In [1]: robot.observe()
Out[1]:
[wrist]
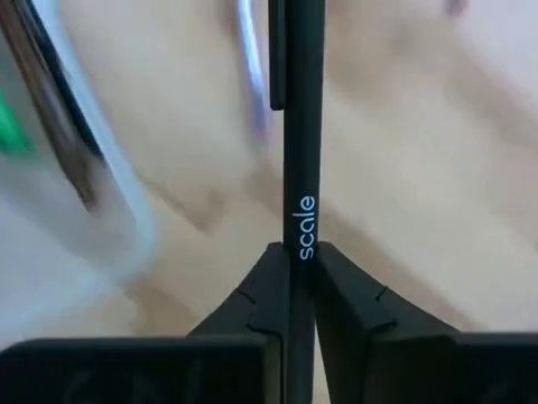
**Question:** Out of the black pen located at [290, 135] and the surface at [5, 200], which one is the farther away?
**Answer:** surface at [5, 200]

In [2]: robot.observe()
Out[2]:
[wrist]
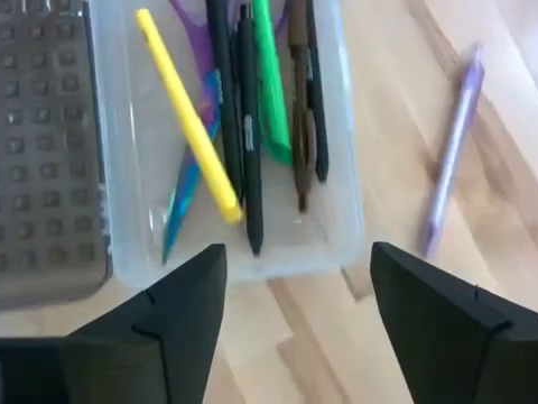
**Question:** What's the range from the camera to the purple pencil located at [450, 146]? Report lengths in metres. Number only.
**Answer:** 0.235

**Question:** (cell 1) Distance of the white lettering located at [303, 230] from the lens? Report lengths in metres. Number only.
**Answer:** 0.094

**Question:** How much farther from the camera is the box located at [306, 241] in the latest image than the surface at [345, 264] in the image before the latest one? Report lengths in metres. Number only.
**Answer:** 0.143

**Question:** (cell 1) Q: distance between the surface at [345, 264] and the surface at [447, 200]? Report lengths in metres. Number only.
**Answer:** 0.107

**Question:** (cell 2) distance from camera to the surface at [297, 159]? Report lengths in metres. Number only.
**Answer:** 0.221

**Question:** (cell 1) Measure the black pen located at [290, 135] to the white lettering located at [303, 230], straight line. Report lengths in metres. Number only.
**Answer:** 0.024

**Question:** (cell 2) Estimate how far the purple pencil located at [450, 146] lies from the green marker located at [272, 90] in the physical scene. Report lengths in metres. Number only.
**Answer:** 0.122

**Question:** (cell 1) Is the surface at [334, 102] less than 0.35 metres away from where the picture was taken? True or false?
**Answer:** True.

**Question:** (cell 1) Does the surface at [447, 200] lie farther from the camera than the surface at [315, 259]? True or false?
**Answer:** True.

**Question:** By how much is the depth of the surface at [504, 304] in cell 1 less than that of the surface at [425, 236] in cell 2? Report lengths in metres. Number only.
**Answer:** 0.061

